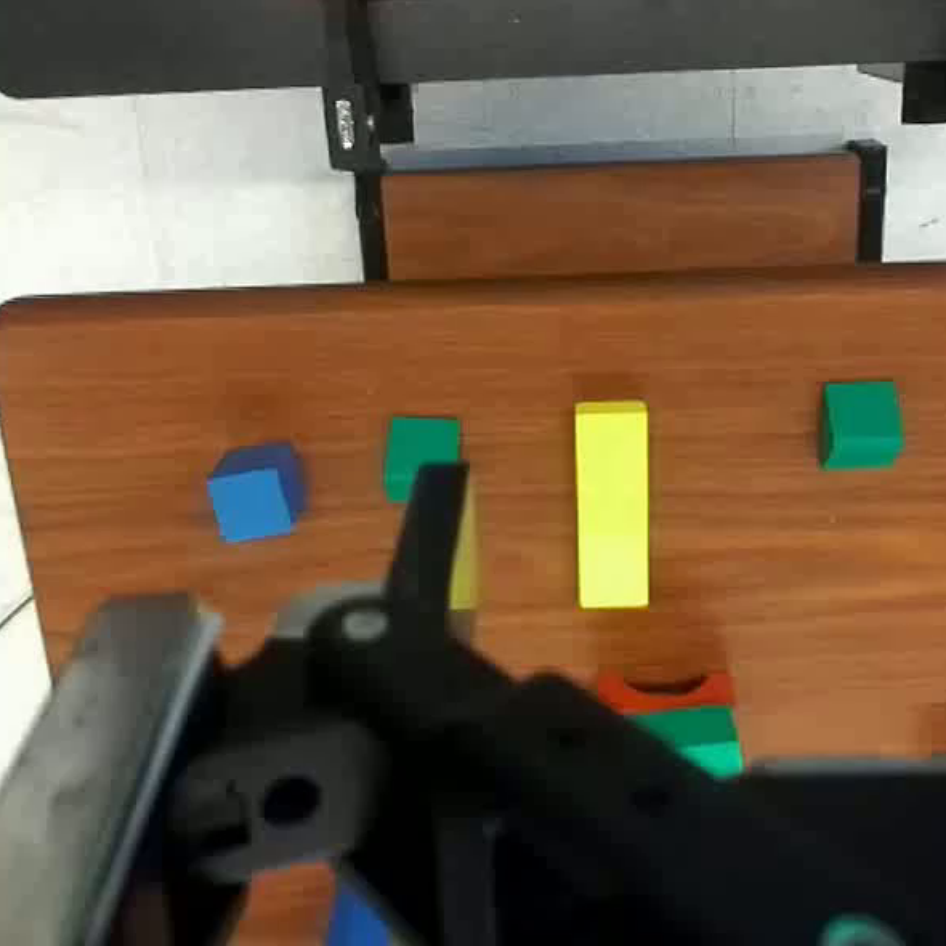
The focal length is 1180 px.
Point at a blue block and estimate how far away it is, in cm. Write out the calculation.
Location: (258, 483)
Edges: (210, 501), (303, 483)
Size in the image = sqrt((303 - 210)**2 + (501 - 483)**2) = 95 px
True size ~ 3.7 cm
Depth = focal length * true size / size in the image = 1180 * 3.7 / 95 = 46.0 cm
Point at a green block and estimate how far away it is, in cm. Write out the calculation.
Location: (858, 403)
Edges: (861, 382), (861, 468)
Size in the image = 468 - 382 = 86 px
True size ~ 3.6 cm
Depth = focal length * true size / size in the image = 1180 * 3.6 / 86 = 49.4 cm
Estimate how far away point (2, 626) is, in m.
1.412
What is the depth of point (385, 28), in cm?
47.7
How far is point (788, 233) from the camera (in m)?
1.068
